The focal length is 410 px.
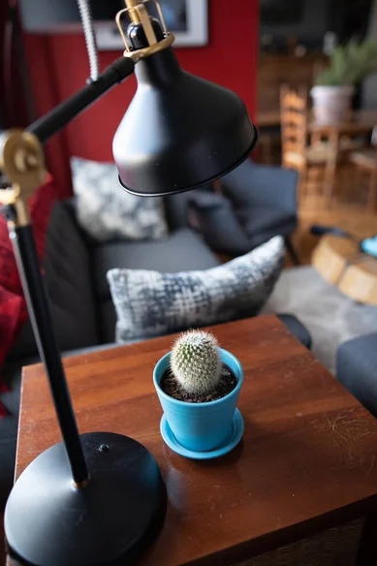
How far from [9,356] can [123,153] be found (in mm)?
871

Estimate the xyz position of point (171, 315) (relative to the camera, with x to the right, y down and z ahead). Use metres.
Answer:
(-0.05, 0.09, 1.09)

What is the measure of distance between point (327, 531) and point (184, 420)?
0.37m

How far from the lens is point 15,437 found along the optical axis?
1.02m

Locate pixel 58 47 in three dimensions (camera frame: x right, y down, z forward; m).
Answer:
(-0.84, -1.53, 2.63)

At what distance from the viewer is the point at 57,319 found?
4.22ft

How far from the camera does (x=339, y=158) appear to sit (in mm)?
3954

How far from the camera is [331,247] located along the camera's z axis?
218 centimetres

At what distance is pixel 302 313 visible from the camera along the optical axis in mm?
2293

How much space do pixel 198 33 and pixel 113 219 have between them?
152cm

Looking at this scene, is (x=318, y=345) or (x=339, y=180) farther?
(x=339, y=180)

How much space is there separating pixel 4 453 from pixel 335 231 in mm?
2093

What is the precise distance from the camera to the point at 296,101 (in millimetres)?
3470

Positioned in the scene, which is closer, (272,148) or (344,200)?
(344,200)

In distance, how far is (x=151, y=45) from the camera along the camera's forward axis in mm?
500

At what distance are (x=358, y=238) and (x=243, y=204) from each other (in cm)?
85

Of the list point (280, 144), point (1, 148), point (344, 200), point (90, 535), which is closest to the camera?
point (1, 148)

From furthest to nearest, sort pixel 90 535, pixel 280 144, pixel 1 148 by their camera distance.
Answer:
pixel 280 144 > pixel 90 535 > pixel 1 148

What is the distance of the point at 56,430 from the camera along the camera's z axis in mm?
833

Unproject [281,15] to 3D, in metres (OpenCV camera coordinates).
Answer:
(1.37, -3.95, 5.99)

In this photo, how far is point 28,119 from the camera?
2751mm

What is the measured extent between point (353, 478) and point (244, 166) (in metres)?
2.40

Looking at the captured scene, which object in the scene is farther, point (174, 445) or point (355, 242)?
point (355, 242)
